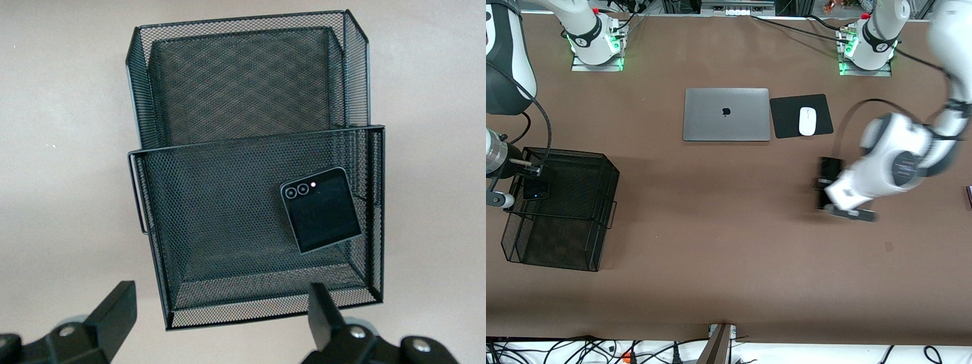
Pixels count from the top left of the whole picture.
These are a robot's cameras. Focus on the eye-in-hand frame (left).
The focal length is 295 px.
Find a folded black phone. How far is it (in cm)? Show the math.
Location: (321, 209)
Edges: (311, 175), (332, 243)
Size in the image = sqrt((332 - 311)^2 + (243 - 175)^2) = 71 px
Actual size: about 8.0 cm
Depth = focal length * actual size / size in the image = 295 * 8.0 / 71 = 33.2 cm
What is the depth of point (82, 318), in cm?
47.2
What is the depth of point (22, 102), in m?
0.40
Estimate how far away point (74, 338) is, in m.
0.10
